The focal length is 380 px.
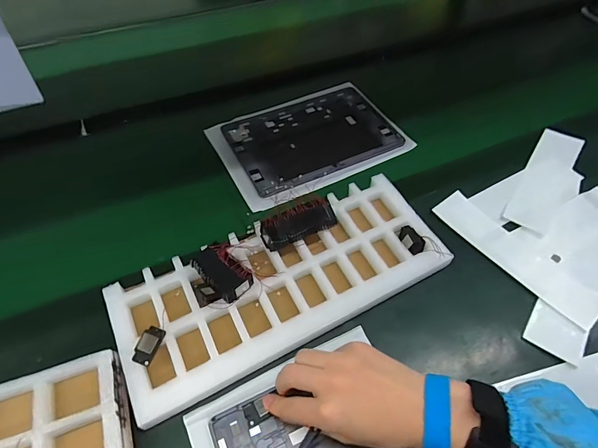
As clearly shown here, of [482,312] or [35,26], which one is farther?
[35,26]

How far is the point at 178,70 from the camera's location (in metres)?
0.75

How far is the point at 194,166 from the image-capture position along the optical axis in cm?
79.3

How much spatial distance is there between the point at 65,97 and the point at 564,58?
1.09 m

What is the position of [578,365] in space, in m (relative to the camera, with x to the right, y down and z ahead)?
(0.291, 0.148, 0.397)

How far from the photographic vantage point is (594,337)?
41.7 cm

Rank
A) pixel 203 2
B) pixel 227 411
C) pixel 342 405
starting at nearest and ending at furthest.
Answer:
pixel 342 405, pixel 227 411, pixel 203 2

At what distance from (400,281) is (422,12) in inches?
46.41

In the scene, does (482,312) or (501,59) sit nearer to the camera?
(482,312)

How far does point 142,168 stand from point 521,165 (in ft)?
2.22

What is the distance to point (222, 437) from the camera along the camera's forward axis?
1.168 ft

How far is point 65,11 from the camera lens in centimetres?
208.4

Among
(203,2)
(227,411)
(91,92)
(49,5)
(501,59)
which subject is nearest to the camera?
(227,411)

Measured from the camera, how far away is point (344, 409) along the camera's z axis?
0.30 meters

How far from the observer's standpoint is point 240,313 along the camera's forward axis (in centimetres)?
41.3

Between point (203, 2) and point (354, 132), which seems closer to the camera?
point (354, 132)

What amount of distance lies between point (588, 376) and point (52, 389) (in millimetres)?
539

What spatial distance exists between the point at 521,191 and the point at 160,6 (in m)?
2.40

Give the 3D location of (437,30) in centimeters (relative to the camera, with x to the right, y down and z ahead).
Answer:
(46.5, -65.1, 127.8)

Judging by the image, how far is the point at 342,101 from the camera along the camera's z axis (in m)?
0.66

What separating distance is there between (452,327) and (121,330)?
35.7cm

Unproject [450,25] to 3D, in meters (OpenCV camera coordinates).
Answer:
(0.488, -0.639, 1.225)

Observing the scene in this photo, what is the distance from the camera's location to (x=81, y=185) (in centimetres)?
71.5
